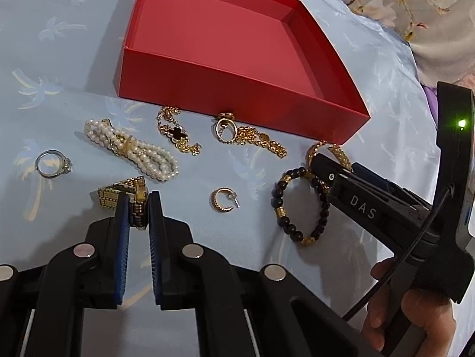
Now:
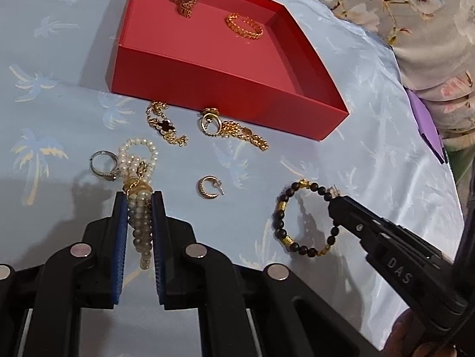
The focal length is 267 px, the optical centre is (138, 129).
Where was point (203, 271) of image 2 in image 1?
on the gripper
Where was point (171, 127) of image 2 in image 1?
[183, 134]
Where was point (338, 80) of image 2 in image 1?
[358, 79]
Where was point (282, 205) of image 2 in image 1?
moved
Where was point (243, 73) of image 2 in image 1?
[260, 73]
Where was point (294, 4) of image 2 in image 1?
out of view
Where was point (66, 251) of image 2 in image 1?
on the gripper
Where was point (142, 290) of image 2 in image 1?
[149, 310]
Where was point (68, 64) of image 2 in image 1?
[74, 67]
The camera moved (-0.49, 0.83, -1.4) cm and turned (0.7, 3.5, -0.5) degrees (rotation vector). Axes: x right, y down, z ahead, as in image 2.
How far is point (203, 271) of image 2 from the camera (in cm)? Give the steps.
In image 1: it moves with the camera, so can't triangulate
Depth ≈ 7.0 cm
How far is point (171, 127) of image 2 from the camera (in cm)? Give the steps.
In image 1: (183, 134)
Lens distortion: small
With the camera's turn undone = (183, 134) rotated by (-0.7, -3.5, 0.5) degrees = (166, 138)
Disparity in y = 138 - 127 = 11 px
Pixels from centre = 138 - 129 = 9 px
Depth = (focal length · move down - pixels from centre · move ahead) / disparity = (267 · 0.83 - 9 · (-1.4)) / 11 = (221.61 - (-12.6)) / 11 = 234.21 / 11 = 21.3 cm
